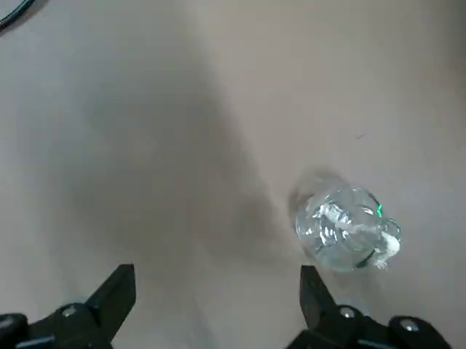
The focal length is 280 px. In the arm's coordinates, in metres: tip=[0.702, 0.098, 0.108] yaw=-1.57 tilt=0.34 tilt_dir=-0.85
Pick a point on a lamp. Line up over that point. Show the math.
Lamp: at (349, 231)
Spot straight below the gripper: (197, 245)
Error right in the picture ~ 0.127 m
Error up in the picture ~ 0.013 m
Picture right, in the arm's axes = (cos(yaw), sin(yaw)) = (cos(-1.57), sin(-1.57)) = (0.001, -1.000)
Picture up, in the arm's axes = (-sin(yaw), cos(yaw)) = (1.000, 0.001)
Move = error right * picture right + error up * picture up = 0.127 * (0.001, -1.000) + 0.013 * (1.000, 0.001) = (0.013, -0.127) m
Target = tip + move = (0.702, 0.098) + (0.013, -0.127) = (0.715, -0.029) m
Length of the move = sqrt(0.013**2 + (-0.127)**2) = 0.128 m
Lined up already (within 0.02 m)? 0.128 >= 0.02, so no
